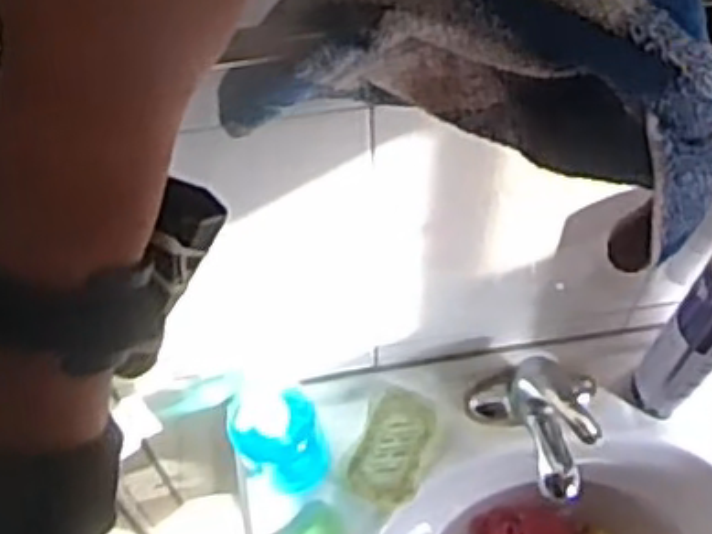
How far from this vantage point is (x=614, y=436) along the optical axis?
1.062 metres

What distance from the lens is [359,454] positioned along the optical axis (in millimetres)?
1049

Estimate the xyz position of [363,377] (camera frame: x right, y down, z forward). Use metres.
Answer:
(0.007, 0.104, 1.062)

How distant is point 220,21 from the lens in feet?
1.088

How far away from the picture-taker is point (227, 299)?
3.448 ft

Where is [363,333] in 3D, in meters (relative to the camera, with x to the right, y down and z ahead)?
(0.007, 0.063, 1.056)

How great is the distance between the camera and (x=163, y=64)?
326mm

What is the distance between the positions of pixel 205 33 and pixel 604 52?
167 millimetres

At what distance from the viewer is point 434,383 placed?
3.465 ft

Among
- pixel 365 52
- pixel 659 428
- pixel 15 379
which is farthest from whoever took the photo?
pixel 659 428

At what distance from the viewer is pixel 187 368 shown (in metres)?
1.050

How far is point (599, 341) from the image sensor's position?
3.541 feet

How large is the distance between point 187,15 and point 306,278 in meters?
0.733

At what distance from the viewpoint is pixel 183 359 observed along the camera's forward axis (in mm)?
1048

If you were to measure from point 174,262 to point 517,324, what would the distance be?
0.706 meters

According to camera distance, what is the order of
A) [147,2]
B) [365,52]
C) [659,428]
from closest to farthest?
[147,2] → [365,52] → [659,428]

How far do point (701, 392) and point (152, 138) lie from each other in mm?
844

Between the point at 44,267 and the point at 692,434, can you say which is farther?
the point at 692,434

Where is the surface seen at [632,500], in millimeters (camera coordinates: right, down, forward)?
(266, 224, 1078)

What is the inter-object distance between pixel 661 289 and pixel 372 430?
315mm

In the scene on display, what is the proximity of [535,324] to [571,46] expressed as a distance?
66.1 centimetres

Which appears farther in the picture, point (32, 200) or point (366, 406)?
point (366, 406)

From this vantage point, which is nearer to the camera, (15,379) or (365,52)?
(15,379)
